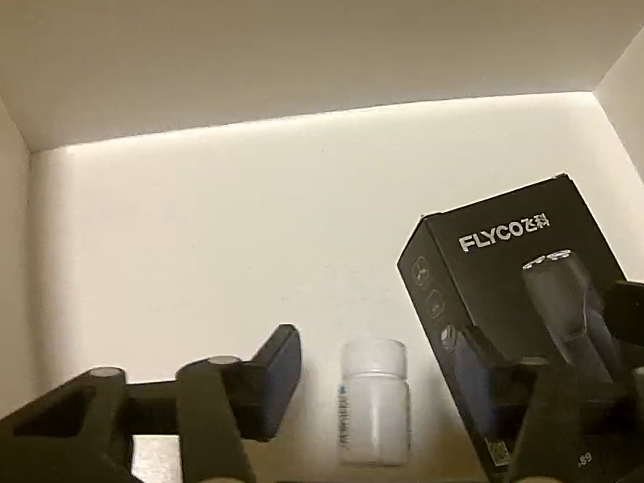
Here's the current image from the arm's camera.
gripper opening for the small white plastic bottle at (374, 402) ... 3 centimeters
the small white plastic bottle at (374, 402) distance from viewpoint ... 19 centimeters
